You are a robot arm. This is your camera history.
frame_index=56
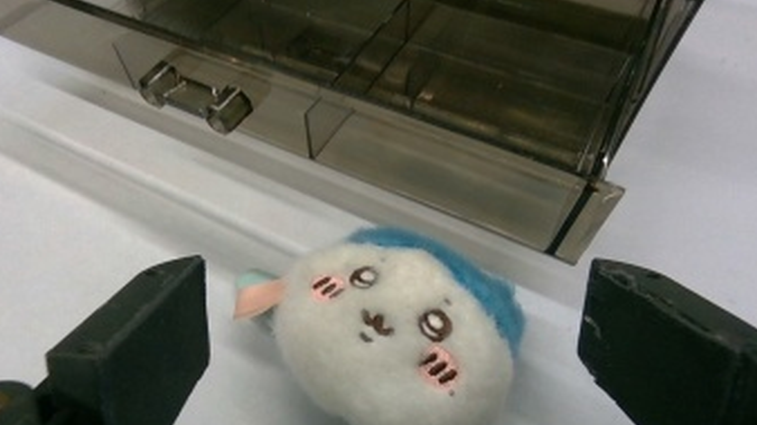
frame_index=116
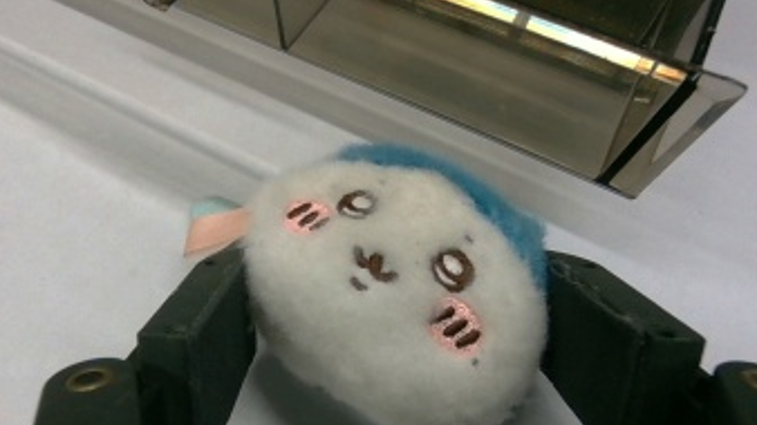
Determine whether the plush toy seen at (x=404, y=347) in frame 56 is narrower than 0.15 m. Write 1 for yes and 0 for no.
1
